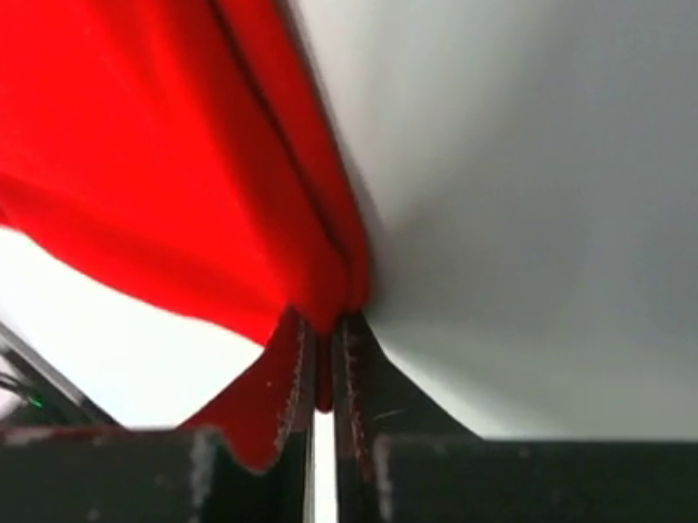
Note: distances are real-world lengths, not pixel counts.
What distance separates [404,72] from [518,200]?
2.5cm

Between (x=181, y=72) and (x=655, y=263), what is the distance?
0.305 feet

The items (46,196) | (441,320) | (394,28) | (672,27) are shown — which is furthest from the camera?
(46,196)

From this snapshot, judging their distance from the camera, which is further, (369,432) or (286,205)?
(286,205)

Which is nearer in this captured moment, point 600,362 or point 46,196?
point 600,362

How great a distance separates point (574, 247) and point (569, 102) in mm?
23

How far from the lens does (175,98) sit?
141 mm

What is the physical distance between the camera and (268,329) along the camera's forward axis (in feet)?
0.564

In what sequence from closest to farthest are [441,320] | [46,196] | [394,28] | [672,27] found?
[672,27] < [394,28] < [441,320] < [46,196]

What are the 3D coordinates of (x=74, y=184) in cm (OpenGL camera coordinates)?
(-9.0, 2.5, -22.2)

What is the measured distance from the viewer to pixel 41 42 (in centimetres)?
18.0

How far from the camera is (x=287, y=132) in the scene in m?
0.133

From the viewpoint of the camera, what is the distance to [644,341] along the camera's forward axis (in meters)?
0.099

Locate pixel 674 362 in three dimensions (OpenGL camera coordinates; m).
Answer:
(0.046, -0.014, -0.098)

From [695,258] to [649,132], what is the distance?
0.060 feet

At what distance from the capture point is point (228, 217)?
157 millimetres

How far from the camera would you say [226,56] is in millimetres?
133

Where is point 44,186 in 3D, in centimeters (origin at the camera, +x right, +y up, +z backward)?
(-10.9, 2.7, -24.0)

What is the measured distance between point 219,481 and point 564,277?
7.7cm

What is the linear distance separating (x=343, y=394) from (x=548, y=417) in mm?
52

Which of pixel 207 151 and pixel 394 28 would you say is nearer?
pixel 394 28

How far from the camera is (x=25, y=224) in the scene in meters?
0.278

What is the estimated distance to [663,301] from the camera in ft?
0.305
